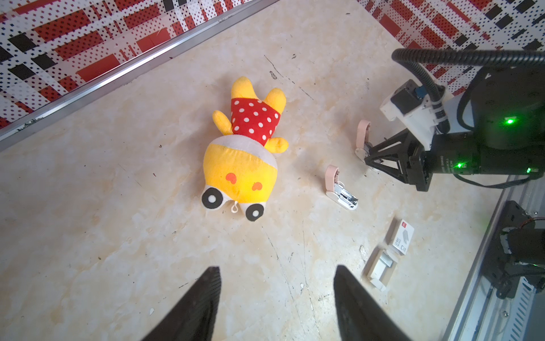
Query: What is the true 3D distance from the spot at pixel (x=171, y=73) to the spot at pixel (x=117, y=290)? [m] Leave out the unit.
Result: 0.353
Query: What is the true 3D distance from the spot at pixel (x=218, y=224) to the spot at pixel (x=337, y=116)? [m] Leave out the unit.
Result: 0.322
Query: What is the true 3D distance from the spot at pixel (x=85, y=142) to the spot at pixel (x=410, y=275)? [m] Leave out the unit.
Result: 0.611
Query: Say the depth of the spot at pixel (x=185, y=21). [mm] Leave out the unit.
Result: 426
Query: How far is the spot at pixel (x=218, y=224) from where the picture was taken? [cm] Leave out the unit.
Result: 31.9
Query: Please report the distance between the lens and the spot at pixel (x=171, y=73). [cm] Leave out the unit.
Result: 37.8
